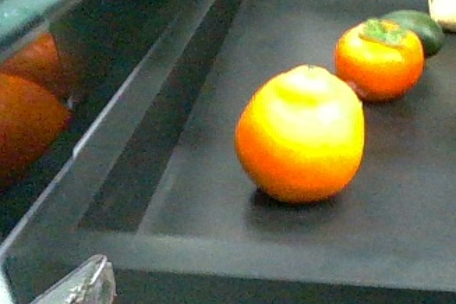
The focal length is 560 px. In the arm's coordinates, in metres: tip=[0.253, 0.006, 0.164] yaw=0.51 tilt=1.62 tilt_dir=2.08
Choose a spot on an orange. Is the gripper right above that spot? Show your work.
Orange: at (299, 133)
Where the gripper would land: below the picture
Offset right in the picture ≈ 0.004 m
Offset up in the picture ≈ 0.236 m
Picture right, in the arm's axes = (cos(yaw), sin(yaw)) = (cos(0.51), sin(0.51)) = (0.873, 0.488)
Picture up, in the arm's axes = (-sin(yaw), cos(yaw)) = (-0.488, 0.873)
Move = offset right · picture right + offset up · picture up = 0.004 · (0.873, 0.488) + 0.236 · (-0.488, 0.873) = (-0.112, 0.208) m
Target = tip + move = (0.253, 0.006) + (-0.112, 0.208) = (0.141, 0.214) m
Distance to move = √((-0.112)² + 0.208²) = 0.236 m
Lined up (within 0.02 m)? 0.236 ≥ 0.02, so no
